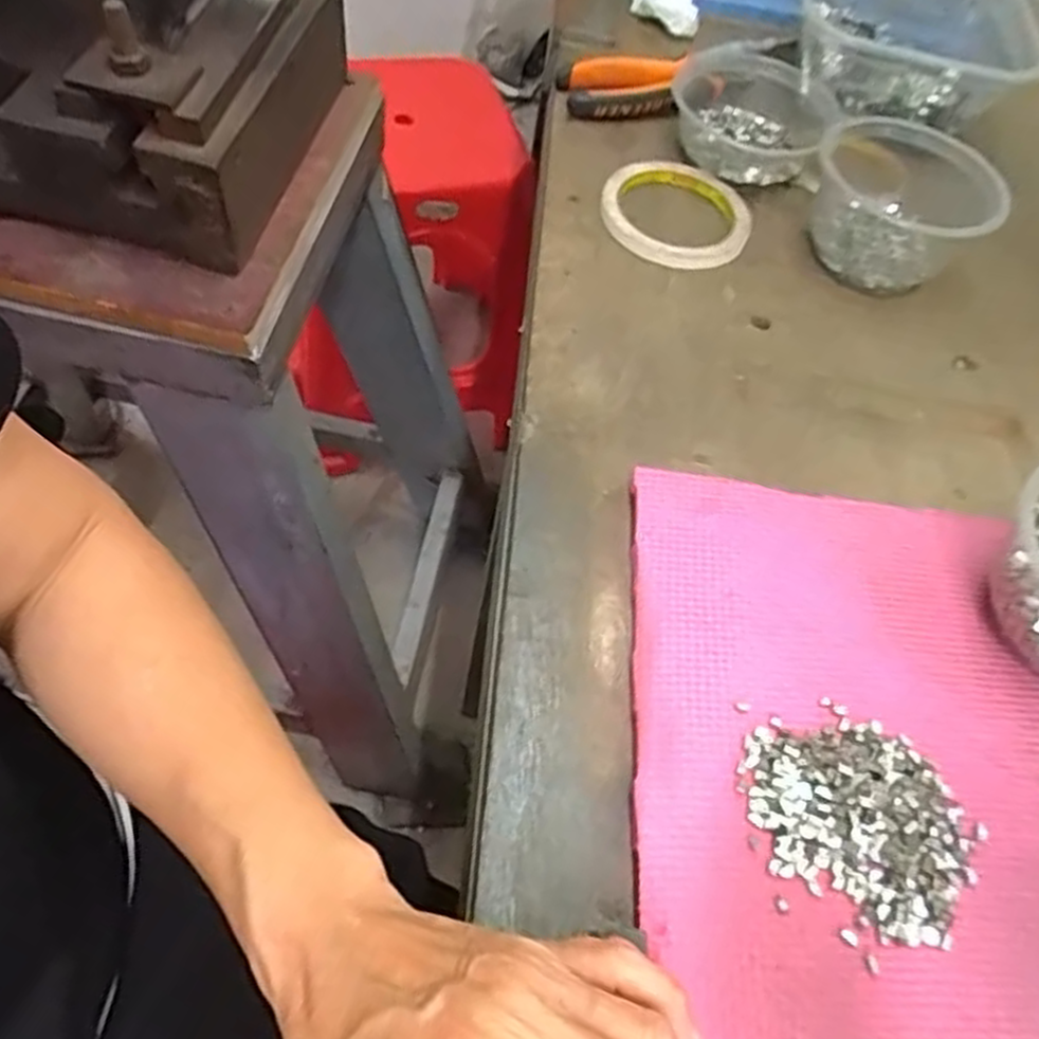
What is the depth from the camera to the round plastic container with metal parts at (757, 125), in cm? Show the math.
Edge pixels: (677, 115), (842, 115)
Actual size parallel to the image plane ≈ 11.9 cm
Apparent size = 842 - 677 = 165 px
Focal length ≈ 810 px
Distance from the camera = focal length × actual size / apparent size = 810 × 11.9 / 165 = 58.4 cm
